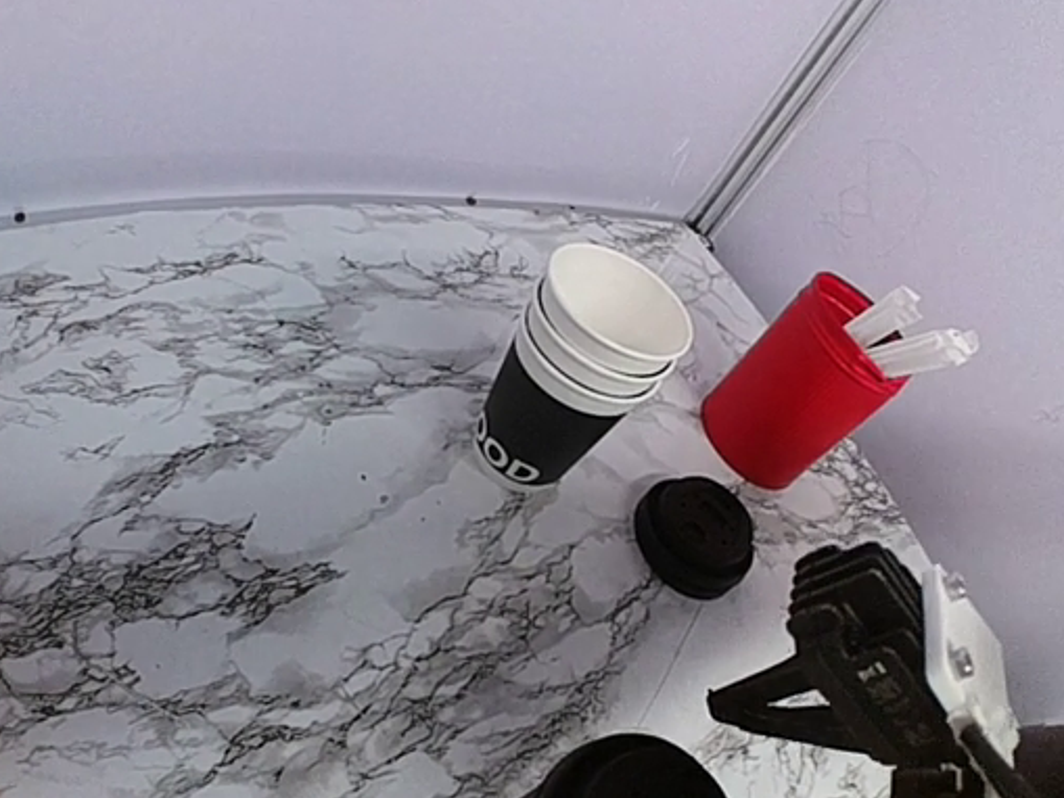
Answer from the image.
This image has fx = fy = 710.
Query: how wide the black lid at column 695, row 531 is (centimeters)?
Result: 8.5 cm
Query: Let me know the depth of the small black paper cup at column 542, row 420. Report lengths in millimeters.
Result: 386 mm
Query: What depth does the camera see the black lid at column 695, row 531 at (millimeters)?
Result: 453 mm
